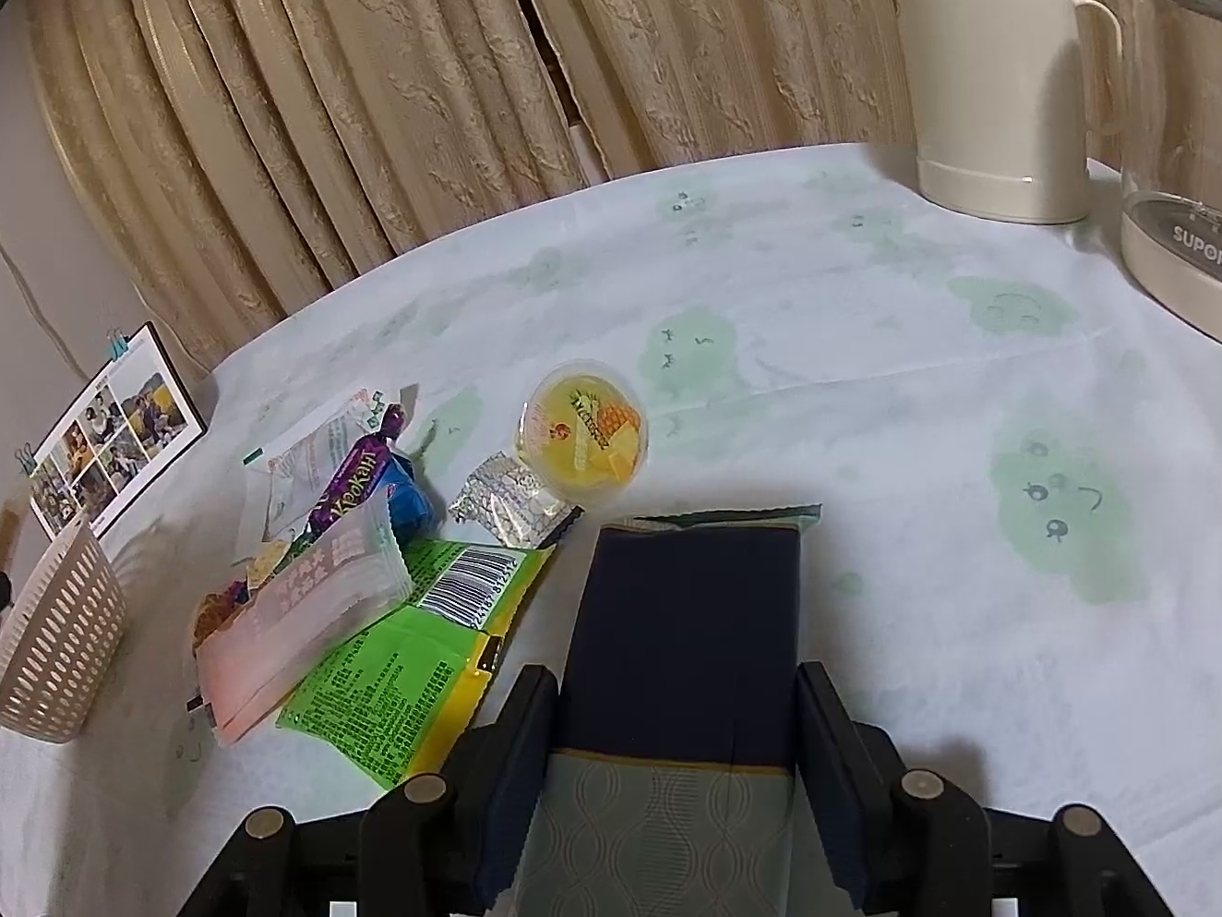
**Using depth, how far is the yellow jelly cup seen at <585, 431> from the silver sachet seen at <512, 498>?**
Roughly 35mm.

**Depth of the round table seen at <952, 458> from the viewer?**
About 159mm from the camera.

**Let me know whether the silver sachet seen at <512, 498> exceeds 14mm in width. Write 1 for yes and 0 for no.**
1

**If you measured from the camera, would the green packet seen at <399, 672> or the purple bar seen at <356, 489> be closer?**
The green packet is in front.

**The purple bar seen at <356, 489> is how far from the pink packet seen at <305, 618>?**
Somewhere around 57mm.

